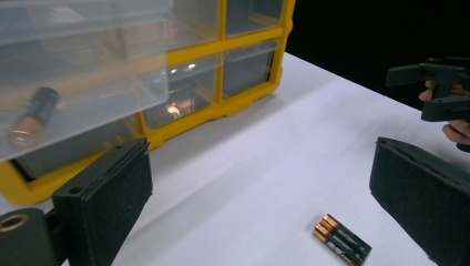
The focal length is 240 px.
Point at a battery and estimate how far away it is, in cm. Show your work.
Pixel: (27, 133)
Edges: (18, 147), (54, 89)
Apparent span = √((54 − 18)² + (147 − 89)²) = 68 px
Actual span ≈ 3.9 cm
Depth = focal length × actual span ÷ apparent span = 240 × 3.9 ÷ 68 = 13.8 cm
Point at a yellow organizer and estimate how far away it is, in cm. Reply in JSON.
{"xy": [225, 36], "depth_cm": 30.3}
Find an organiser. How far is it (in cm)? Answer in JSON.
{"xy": [152, 67], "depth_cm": 17.1}
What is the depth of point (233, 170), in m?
0.30
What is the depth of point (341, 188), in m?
0.29
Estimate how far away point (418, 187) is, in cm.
7.2
